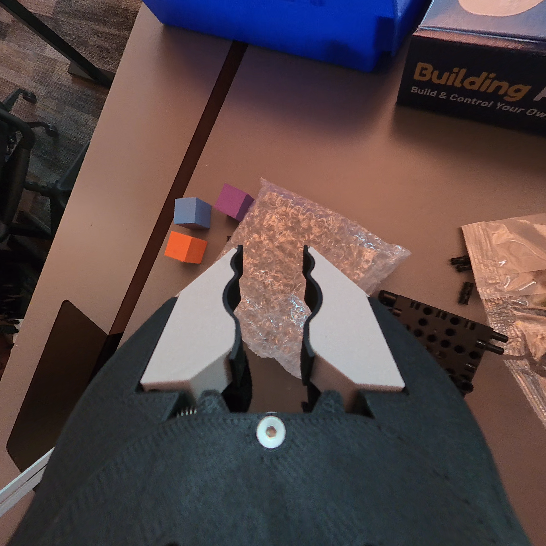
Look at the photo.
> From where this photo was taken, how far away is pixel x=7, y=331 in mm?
It's about 1416 millimeters away.
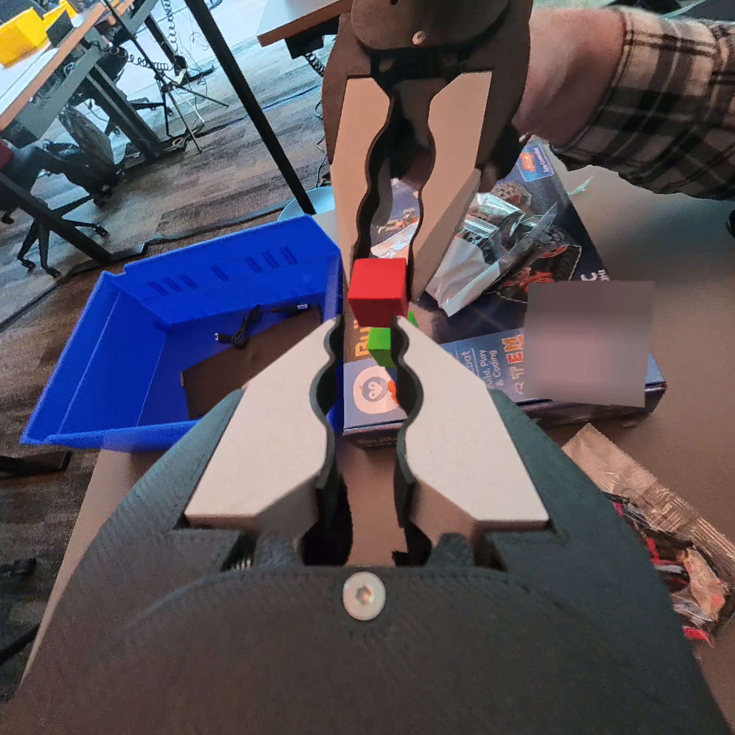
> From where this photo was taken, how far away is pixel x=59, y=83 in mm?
It's about 1598 millimeters away.
